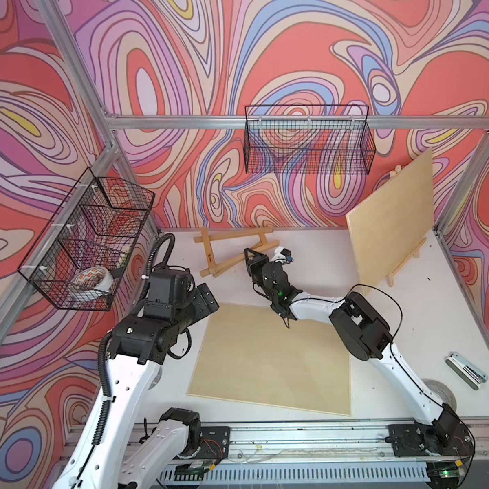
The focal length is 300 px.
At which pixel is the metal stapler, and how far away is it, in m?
(466, 370), 0.841 m
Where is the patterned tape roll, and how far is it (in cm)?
(100, 278), 72.8 cm
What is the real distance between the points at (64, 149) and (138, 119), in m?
0.24
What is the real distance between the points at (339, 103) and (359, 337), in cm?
68.6
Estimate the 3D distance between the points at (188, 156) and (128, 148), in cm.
18.9
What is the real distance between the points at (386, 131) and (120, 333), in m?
0.93
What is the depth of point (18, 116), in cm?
63.0
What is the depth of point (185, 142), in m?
0.98
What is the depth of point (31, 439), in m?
0.65
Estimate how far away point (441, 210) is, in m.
1.21
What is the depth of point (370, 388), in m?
0.83
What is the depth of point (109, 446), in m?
0.39
